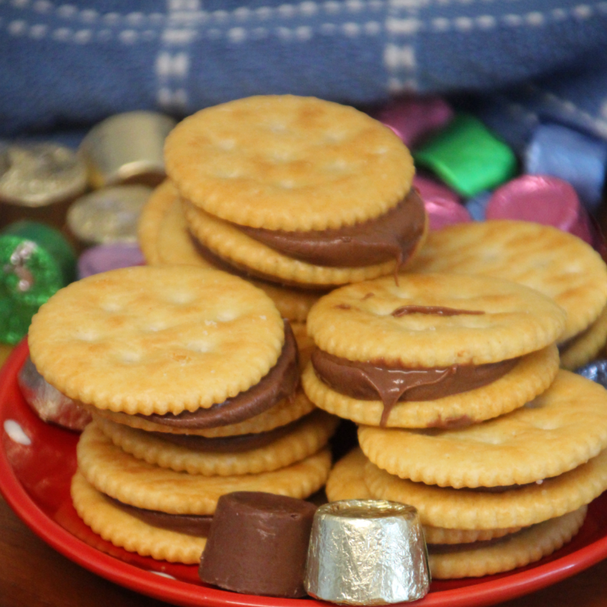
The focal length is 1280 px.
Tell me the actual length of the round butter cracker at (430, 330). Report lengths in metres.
0.042
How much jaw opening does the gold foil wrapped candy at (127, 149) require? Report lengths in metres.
0.024
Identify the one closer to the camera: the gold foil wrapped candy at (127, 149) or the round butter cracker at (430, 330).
round butter cracker
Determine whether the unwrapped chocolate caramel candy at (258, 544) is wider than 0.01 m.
yes
